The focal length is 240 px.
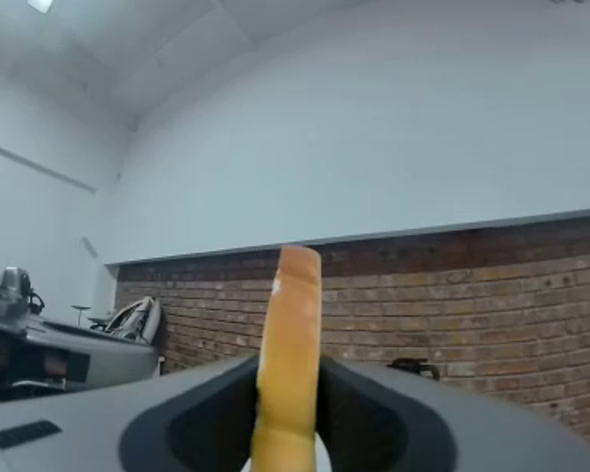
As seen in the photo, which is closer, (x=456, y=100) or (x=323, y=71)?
(x=456, y=100)

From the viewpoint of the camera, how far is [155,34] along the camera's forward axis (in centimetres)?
146.4

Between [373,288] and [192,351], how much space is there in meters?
1.090

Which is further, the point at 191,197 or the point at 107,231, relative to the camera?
the point at 107,231

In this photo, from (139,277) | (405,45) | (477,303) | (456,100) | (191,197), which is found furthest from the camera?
(139,277)

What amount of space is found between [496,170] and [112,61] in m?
2.882

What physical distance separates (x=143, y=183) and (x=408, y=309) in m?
2.082

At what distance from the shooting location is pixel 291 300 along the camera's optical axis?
10.6 centimetres

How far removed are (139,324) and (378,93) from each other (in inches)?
70.89

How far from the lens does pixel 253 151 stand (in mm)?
1276

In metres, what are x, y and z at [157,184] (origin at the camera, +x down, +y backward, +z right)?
(-0.390, -1.687, -1.040)

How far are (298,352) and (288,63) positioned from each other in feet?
5.690

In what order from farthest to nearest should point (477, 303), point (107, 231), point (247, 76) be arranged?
point (107, 231)
point (247, 76)
point (477, 303)

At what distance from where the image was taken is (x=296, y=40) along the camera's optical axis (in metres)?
1.426

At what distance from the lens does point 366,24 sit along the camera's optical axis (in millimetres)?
1191

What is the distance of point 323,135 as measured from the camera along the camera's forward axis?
3.585 ft

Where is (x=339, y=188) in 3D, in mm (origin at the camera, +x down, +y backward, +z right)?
(-199, -982, 184)

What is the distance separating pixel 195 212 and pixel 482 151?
1.437m

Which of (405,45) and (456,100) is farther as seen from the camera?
(405,45)

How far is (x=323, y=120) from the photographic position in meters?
1.117

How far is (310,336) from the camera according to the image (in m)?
0.095

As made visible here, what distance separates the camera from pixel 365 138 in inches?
38.96

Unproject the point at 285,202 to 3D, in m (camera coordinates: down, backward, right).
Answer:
(-0.152, -1.086, -0.044)
